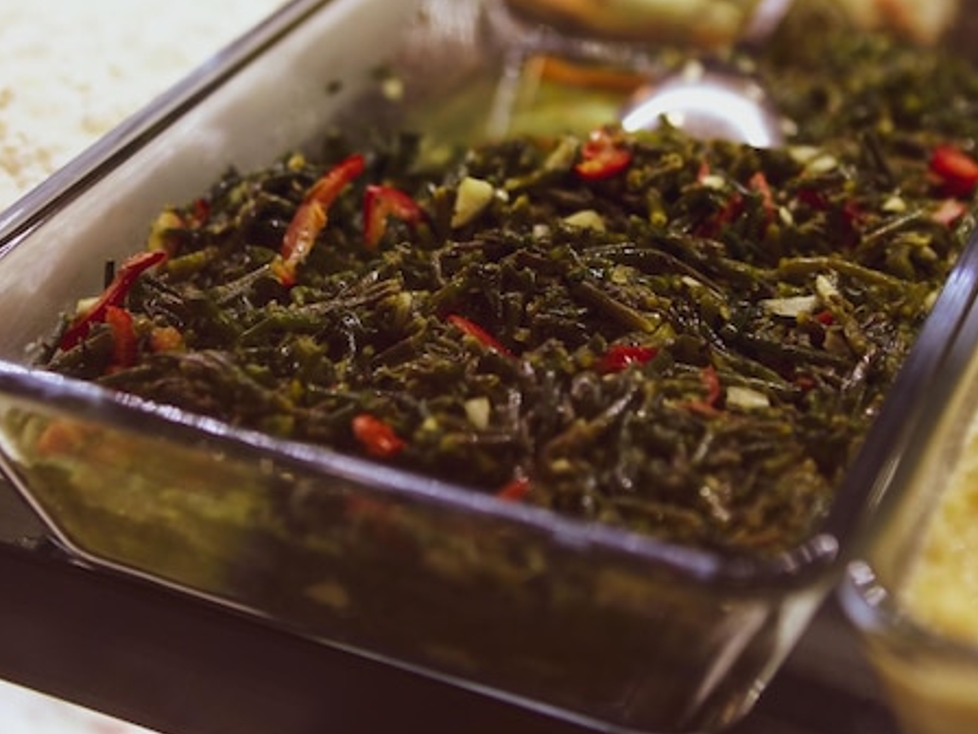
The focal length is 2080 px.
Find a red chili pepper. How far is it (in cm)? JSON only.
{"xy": [313, 217], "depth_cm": 52.0}
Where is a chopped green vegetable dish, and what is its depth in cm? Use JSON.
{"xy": [583, 300], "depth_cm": 48.0}
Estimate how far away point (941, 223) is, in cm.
52.0
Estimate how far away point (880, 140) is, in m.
0.573
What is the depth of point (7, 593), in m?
0.462
